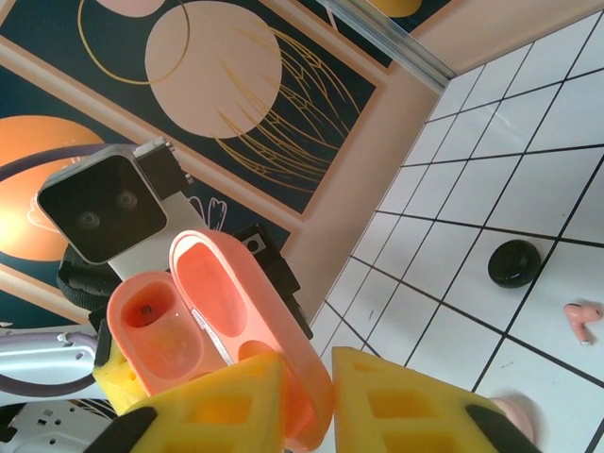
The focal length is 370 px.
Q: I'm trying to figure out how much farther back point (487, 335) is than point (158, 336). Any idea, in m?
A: 0.24
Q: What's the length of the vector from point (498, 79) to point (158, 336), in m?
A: 0.64
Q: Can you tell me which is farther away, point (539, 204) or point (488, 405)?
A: point (539, 204)
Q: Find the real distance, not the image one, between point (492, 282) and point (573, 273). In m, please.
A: 0.08
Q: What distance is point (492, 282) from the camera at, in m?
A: 0.38
